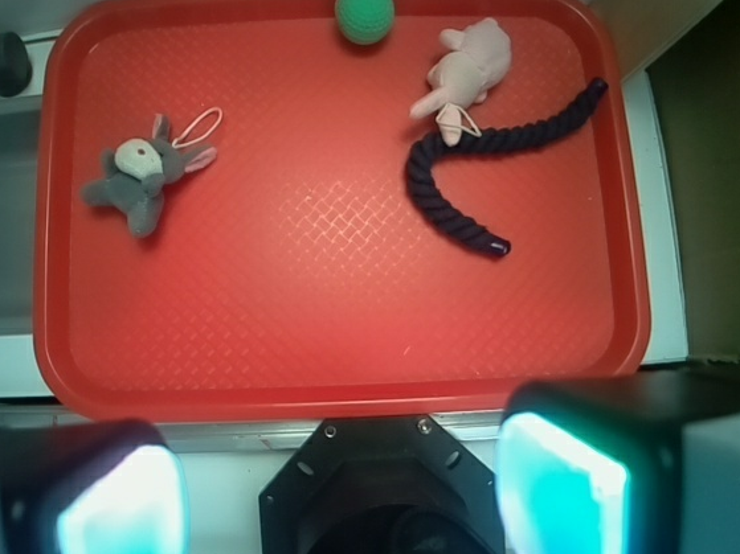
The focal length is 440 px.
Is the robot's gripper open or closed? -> The gripper is open, with its two fingers spread wide apart.
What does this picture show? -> A wrist-camera view looks down past a gripper at a red tray holding a grey plush animal, a pale pink plush toy, a green ball and a dark twisted rope.
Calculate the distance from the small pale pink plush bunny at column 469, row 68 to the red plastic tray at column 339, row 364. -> ~21.2 cm
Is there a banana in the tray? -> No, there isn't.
